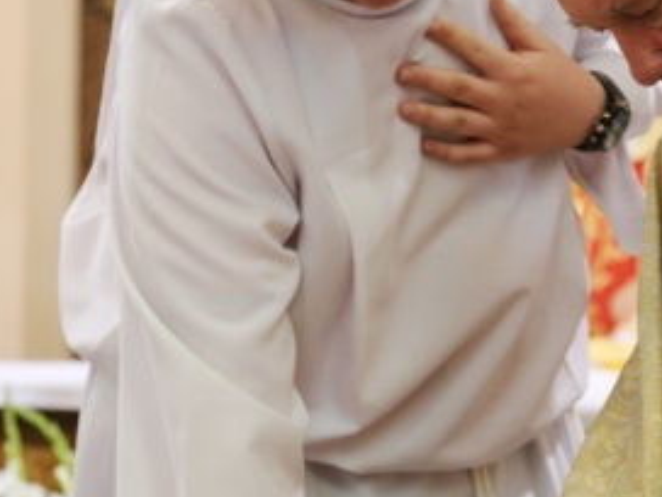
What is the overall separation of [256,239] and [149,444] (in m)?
0.29

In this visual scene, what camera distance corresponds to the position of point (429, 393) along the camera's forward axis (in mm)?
3105

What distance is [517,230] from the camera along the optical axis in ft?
10.2

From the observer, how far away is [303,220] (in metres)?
3.05

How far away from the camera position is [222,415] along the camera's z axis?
291cm

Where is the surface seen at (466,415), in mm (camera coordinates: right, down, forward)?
(175, 216, 3116)

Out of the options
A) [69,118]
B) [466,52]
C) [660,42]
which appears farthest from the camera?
[69,118]

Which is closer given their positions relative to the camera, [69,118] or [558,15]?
[558,15]

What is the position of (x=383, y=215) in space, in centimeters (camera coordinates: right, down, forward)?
(7, -4, 302)

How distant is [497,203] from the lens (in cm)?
310

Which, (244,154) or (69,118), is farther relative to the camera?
(69,118)

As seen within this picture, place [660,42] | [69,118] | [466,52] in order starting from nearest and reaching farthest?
1. [660,42]
2. [466,52]
3. [69,118]

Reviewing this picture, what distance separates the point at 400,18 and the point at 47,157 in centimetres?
927

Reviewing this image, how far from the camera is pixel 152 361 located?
117 inches

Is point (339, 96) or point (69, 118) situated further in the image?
point (69, 118)

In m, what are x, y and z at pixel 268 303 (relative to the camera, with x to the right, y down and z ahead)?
(-0.08, 0.07, 2.96)

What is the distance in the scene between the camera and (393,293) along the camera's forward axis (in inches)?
120

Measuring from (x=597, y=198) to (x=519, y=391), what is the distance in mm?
315

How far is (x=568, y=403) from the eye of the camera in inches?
130

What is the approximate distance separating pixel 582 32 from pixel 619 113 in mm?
161

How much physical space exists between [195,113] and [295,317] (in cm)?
29

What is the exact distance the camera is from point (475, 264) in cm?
307

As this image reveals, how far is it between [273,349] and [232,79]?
13.3 inches
